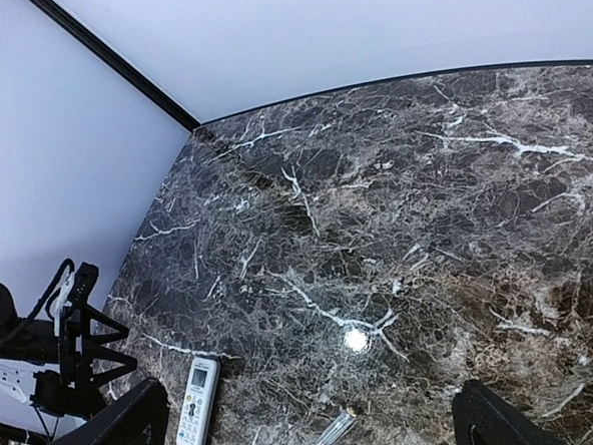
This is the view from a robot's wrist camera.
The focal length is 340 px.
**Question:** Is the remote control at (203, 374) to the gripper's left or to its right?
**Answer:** left

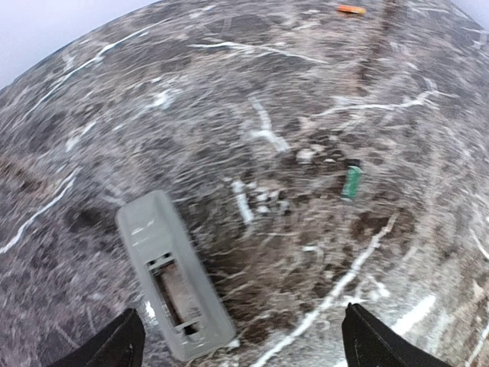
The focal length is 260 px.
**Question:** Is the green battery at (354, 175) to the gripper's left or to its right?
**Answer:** right

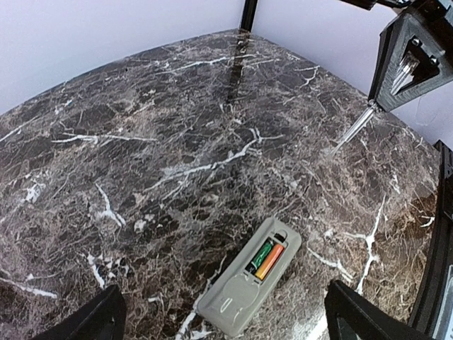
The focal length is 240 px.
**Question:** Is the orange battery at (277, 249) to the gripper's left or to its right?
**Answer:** right

